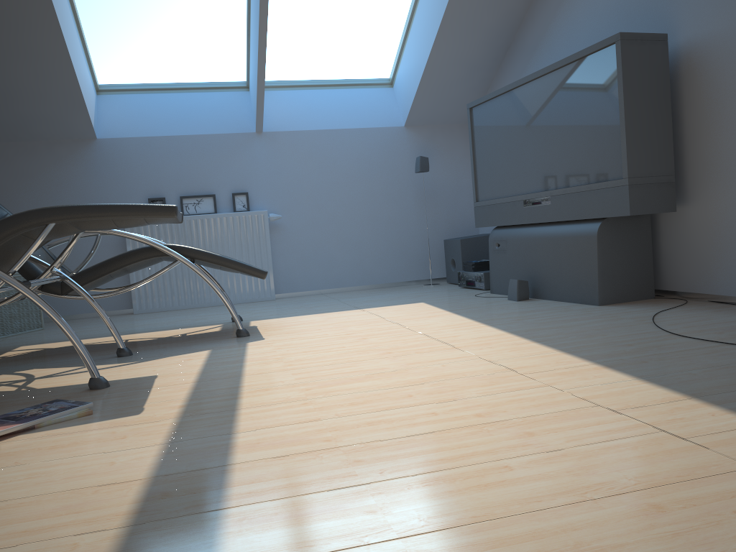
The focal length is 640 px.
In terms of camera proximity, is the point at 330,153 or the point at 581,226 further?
the point at 330,153

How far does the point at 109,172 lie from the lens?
5.41 metres

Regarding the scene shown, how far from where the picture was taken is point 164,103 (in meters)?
5.67

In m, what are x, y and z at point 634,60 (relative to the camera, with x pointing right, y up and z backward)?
(1.39, 1.13, -3.34)

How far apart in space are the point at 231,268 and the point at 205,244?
79.9 inches

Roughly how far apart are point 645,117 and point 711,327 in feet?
4.13

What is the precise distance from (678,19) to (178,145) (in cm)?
393

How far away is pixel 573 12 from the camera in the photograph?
4.38 meters

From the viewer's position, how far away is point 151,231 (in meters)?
5.39

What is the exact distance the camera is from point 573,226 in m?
3.80

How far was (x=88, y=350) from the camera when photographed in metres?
3.50

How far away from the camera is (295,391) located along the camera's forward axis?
214 cm

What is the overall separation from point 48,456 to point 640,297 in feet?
10.4

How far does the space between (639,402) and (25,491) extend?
1512 mm

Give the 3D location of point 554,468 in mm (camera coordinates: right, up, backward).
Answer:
(378, -390, -1293)

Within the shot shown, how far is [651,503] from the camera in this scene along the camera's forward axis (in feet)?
3.61

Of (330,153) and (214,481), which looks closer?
(214,481)

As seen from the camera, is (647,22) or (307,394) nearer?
(307,394)

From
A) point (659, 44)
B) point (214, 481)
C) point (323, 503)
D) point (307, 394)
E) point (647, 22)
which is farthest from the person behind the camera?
point (647, 22)

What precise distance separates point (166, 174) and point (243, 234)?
838 millimetres

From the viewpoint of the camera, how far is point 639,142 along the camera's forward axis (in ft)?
11.0

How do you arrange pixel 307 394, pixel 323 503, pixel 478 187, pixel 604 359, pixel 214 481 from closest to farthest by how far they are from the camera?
pixel 323 503, pixel 214 481, pixel 307 394, pixel 604 359, pixel 478 187

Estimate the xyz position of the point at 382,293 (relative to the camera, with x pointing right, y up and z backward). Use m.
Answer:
(0.12, -0.15, -5.46)
